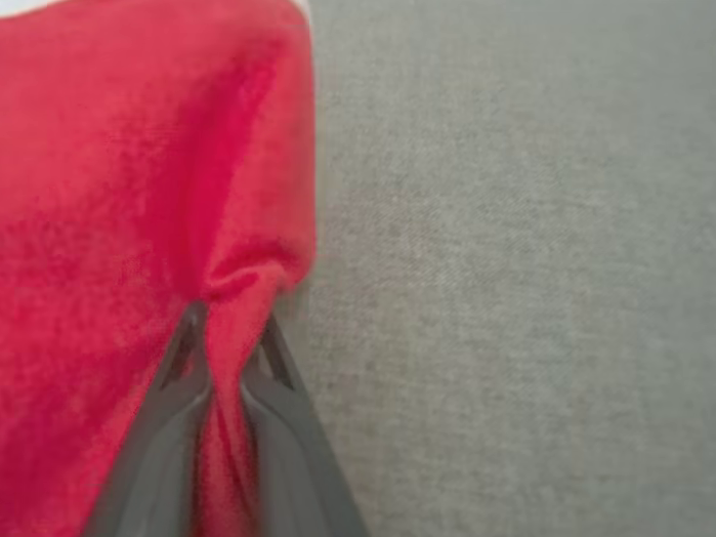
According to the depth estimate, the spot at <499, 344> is 122 millimetres from the camera.
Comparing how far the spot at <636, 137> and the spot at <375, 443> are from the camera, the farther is the spot at <636, 137>.
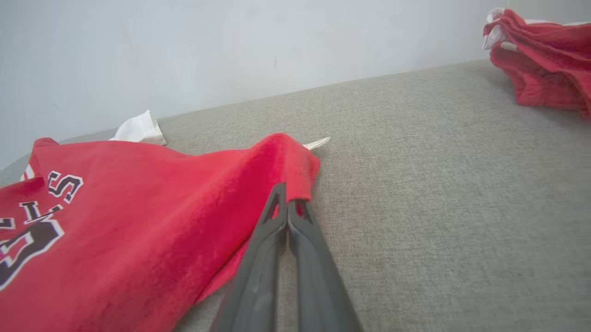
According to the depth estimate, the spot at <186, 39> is 418 millimetres from the camera.
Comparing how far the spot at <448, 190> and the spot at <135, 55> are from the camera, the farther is the spot at <135, 55>.
